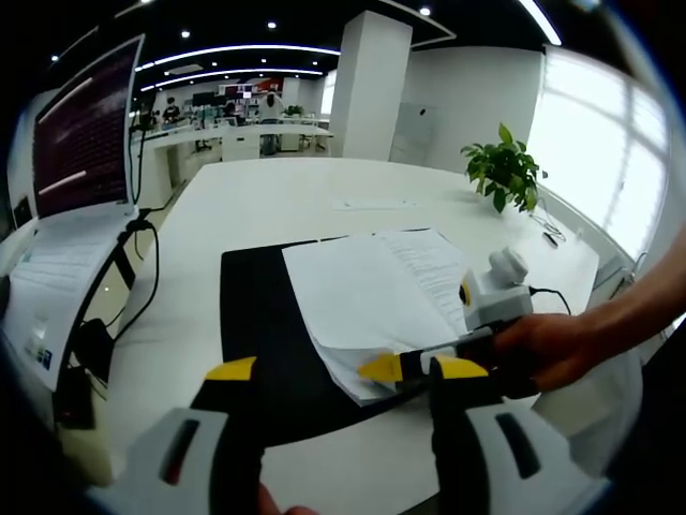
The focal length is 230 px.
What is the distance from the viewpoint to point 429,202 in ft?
2.392

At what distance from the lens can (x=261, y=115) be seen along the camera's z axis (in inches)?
138.29

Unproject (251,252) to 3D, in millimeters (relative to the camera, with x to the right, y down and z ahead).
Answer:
(-168, -9, 380)

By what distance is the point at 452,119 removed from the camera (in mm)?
2384

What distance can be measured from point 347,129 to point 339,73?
3.096 ft

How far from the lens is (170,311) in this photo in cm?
24.6

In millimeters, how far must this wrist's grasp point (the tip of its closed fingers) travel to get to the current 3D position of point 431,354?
98

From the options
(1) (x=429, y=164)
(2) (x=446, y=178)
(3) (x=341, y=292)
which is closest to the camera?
(3) (x=341, y=292)

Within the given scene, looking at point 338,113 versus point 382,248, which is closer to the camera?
point 382,248

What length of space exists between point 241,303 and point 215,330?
5.7 cm

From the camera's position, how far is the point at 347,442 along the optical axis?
0.165m

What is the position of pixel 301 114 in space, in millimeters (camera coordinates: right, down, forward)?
(-1063, -3488, 4649)

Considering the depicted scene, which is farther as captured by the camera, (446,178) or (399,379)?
(446,178)

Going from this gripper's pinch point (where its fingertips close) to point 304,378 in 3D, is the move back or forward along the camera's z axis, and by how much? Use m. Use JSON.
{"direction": "forward", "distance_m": 0.103}

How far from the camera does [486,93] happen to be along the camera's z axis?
1.823 m

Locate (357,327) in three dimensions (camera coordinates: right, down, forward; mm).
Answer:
(16, 90, 281)

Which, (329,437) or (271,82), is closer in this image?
(329,437)

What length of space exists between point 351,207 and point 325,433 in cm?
51.4

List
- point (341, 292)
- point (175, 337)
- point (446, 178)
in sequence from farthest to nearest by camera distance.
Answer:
1. point (446, 178)
2. point (341, 292)
3. point (175, 337)

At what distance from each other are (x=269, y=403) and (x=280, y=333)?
0.305ft

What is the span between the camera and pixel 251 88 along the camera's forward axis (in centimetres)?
352.2

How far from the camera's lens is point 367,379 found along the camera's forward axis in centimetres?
22.3

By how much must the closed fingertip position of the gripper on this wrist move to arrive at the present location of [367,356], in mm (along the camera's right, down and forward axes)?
(22, 58, 132)

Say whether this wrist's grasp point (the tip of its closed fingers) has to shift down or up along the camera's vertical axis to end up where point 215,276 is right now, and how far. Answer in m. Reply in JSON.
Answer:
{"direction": "up", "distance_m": 0.028}

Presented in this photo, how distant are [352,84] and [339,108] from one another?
1.416 feet

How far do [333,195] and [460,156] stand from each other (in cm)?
264.4

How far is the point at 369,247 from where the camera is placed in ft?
1.407
